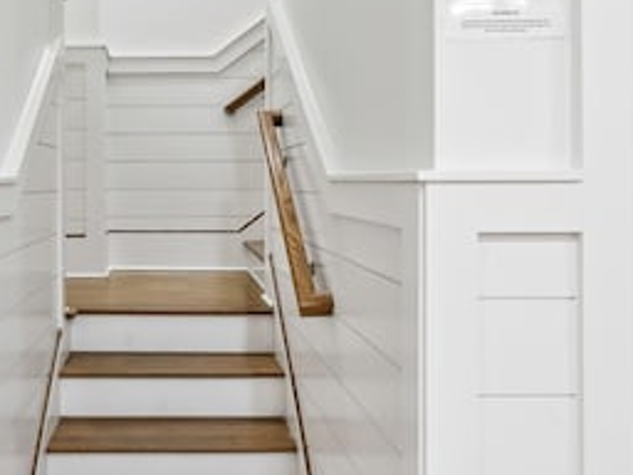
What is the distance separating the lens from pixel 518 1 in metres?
1.46

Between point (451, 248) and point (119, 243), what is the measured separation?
10.6ft

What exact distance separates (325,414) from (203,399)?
0.72 m

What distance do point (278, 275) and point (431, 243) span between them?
164 centimetres

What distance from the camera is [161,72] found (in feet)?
14.2

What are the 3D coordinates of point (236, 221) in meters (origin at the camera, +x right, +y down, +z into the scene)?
(-0.41, -0.08, 4.47)

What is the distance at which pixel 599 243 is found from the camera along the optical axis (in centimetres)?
148

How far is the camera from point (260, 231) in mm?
4337

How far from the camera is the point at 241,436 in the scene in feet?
8.98

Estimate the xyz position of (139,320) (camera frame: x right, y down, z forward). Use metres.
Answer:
(-0.62, 0.29, 3.10)

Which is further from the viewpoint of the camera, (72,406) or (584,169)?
(72,406)

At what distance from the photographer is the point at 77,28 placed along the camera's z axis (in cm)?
400

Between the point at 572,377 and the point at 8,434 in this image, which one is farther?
the point at 8,434

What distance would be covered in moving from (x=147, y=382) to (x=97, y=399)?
0.17m

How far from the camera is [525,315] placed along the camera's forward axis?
4.88 feet

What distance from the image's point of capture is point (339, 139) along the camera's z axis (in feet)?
7.04

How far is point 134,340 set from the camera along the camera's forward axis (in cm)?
312

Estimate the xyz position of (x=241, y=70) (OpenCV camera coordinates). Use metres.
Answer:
(-0.37, -0.82, 4.39)

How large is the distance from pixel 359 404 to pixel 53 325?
1255 mm

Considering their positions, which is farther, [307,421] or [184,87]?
[184,87]

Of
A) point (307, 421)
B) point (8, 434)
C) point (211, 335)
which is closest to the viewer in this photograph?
point (8, 434)

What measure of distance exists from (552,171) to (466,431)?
1.39ft

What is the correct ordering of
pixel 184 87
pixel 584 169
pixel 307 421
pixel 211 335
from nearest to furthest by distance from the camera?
pixel 584 169
pixel 307 421
pixel 211 335
pixel 184 87
